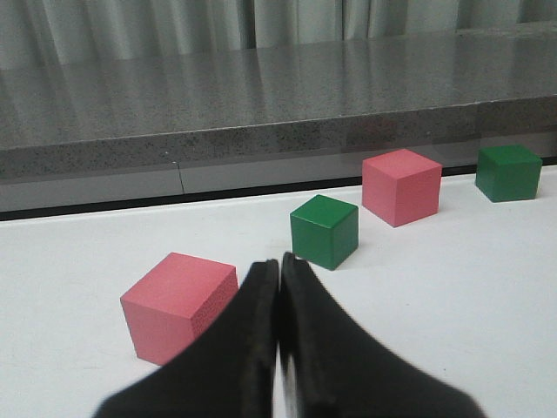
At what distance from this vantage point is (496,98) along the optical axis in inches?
20.60

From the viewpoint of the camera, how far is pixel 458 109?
1.692 ft

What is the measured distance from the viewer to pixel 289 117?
1.716 feet

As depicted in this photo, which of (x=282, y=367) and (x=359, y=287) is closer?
(x=282, y=367)

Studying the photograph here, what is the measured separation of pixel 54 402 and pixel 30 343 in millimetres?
75

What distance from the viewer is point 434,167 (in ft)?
1.490

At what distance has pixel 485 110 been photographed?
51.8cm

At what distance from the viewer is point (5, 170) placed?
0.514m

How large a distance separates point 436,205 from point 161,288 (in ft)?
1.033

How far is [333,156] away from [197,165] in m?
0.171

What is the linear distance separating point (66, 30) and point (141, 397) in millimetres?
1141

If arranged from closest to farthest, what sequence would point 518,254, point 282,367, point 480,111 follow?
point 282,367
point 518,254
point 480,111

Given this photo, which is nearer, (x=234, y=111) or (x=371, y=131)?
(x=371, y=131)

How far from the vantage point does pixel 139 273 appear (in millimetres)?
428

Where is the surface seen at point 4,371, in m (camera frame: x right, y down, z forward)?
(-0.210, 0.139, 0.329)

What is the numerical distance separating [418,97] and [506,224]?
194 mm

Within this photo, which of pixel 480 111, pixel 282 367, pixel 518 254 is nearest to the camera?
pixel 282 367

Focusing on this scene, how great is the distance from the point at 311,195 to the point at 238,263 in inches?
6.18

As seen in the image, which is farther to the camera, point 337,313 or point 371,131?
point 371,131

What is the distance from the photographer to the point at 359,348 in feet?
0.241

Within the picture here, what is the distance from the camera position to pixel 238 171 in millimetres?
543

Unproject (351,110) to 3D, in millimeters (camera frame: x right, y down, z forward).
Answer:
(90, -99, 532)

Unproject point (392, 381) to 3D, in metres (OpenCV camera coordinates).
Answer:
(0.017, 0.028, 0.064)
